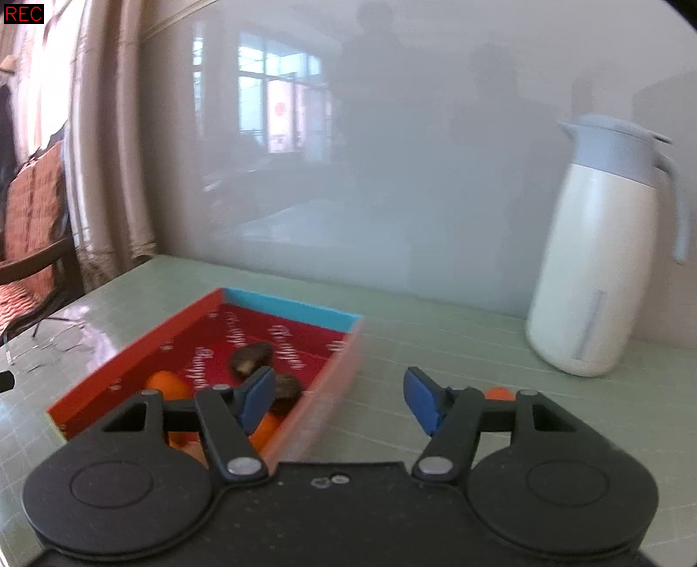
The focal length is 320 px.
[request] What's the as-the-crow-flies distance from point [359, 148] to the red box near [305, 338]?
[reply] around 10.5 inches
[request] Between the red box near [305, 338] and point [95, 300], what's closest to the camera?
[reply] the red box near [305, 338]
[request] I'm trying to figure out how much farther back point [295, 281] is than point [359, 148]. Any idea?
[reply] around 3.2 inches
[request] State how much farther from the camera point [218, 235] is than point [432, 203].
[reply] around 7.3 inches
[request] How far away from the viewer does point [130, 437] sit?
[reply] around 2.3 inches
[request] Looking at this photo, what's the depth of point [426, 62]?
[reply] around 12.8 inches
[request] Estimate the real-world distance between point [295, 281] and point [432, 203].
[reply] around 9.2 inches
